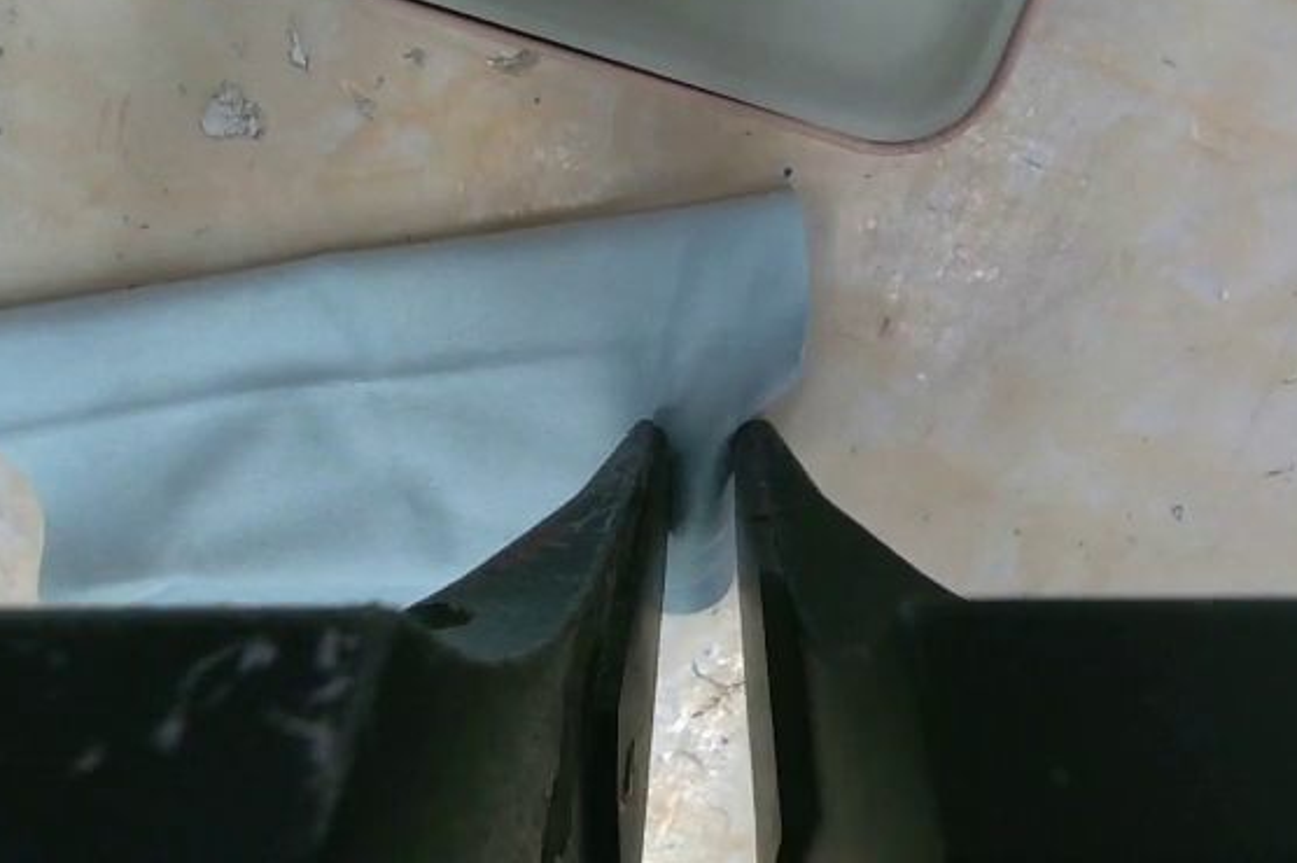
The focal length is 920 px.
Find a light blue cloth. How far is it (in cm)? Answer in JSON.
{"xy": [332, 430], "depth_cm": 14.9}
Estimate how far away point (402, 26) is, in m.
0.127
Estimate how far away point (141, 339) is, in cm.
14.3
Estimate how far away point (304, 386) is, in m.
0.147
